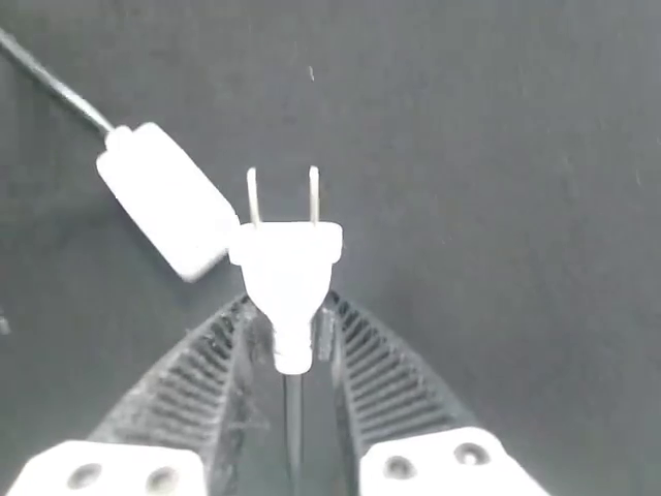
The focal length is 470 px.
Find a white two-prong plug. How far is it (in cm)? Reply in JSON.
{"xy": [285, 258], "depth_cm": 10.8}
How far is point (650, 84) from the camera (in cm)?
24.6
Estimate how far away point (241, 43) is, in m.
0.207
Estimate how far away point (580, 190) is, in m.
0.228
